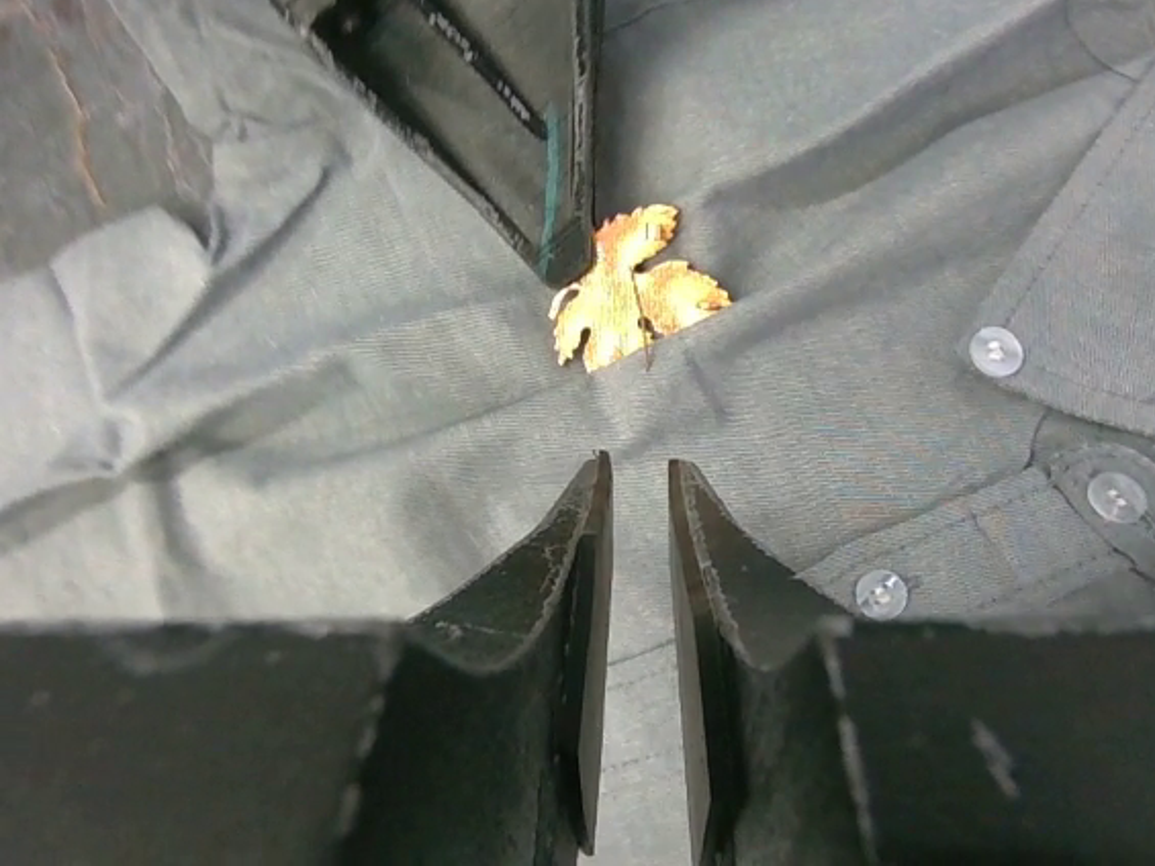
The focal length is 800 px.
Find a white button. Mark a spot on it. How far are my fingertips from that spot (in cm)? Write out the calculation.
Where the fingertips would meet: pixel (640, 489), depth ≈ 14.9 cm
White button: pixel (996, 354), depth ≈ 18.1 cm
Forward = object depth - fingertip depth = 18.1 - 14.9 = 3.2 cm
Right of the fingertips ≈ 8.0 cm
Down from the fingertips ≈ -2.6 cm
Distance = √(forward² + right² + down²) = √(3.2² + 8.0² + (-2.6)²) = 9.0 cm
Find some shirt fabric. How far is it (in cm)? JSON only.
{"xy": [920, 115], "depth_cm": 19.2}
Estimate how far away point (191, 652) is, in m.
0.03
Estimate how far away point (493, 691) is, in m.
0.04
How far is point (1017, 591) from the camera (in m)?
0.18
